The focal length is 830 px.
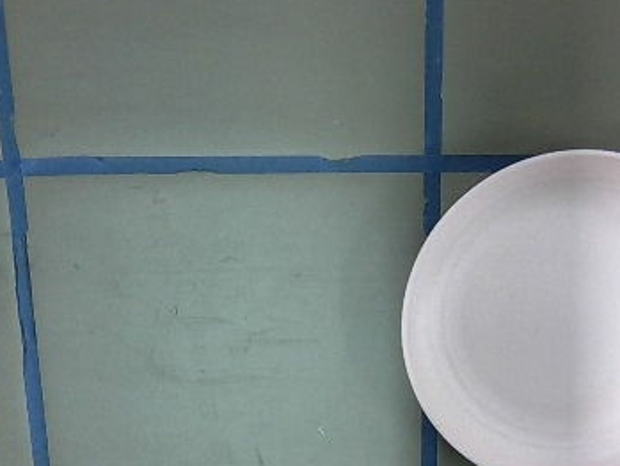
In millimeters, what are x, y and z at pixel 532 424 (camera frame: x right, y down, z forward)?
(132, 114, 480)

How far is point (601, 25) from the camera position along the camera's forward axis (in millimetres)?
450

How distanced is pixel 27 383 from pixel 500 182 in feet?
0.99

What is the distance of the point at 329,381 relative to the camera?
494 millimetres

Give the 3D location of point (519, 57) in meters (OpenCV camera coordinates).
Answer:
(0.115, -0.096, 0.457)

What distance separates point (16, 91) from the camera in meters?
0.48

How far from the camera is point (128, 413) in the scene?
50.7 cm

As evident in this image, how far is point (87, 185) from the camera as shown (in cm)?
48.8

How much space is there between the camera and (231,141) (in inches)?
18.80

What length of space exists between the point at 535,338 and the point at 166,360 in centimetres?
21.9

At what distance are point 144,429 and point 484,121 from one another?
0.27 metres

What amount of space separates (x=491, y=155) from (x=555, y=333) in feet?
0.36

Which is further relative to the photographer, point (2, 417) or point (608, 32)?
point (2, 417)

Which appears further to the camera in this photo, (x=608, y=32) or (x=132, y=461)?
(x=132, y=461)

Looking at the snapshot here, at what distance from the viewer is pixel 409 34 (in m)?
0.46

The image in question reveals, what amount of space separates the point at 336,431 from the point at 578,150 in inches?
8.52

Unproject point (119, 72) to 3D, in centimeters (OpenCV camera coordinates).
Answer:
(-10.3, -8.8, 47.7)

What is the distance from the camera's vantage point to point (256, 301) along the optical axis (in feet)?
1.61

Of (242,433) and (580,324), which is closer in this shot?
(580,324)

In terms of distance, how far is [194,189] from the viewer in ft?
1.58

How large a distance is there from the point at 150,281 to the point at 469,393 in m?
0.20
